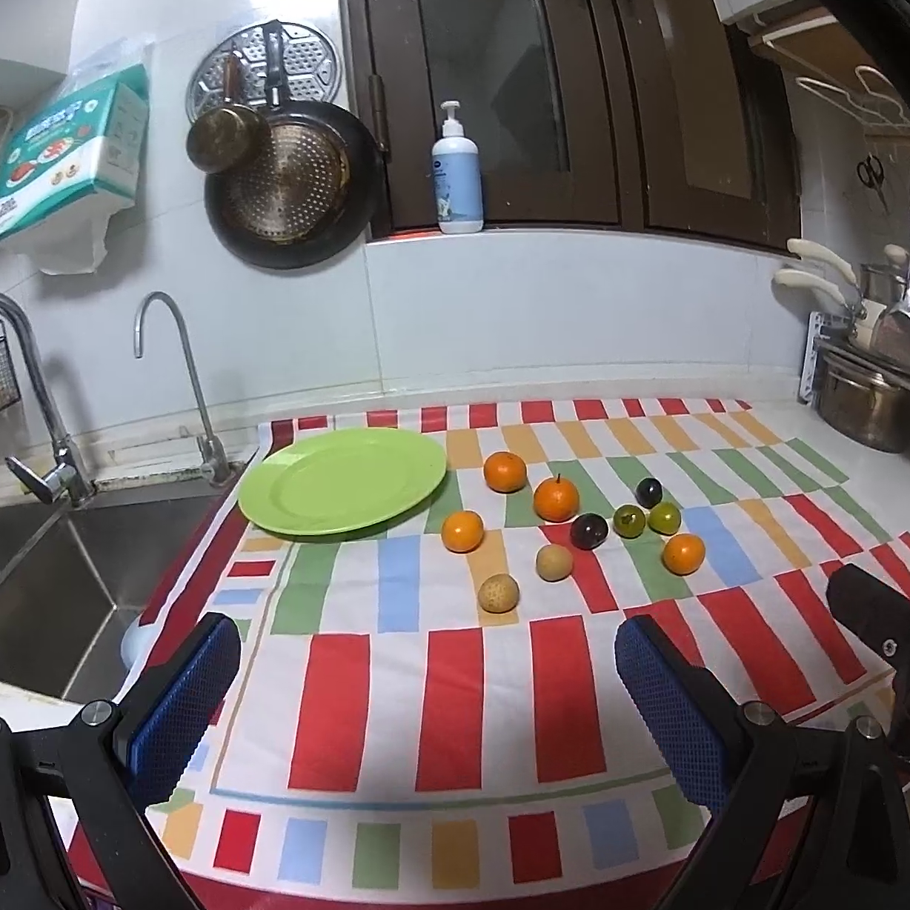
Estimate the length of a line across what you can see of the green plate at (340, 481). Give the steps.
True size ≈ 21.6 cm
Edges: (239, 501), (445, 460)
Apparent size = √((445 − 239)² + (501 − 460)²) = 210 px
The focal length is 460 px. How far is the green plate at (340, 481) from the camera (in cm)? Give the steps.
Depth = focal length × true size / apparent size = 460 × 21.6 / 210 = 47.3 cm
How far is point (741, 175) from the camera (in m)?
0.487
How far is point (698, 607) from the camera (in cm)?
27.6
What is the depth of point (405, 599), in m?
0.322
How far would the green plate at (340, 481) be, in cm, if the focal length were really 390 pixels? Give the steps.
Depth = focal length × true size / apparent size = 390 × 21.6 / 210 = 40.1 cm
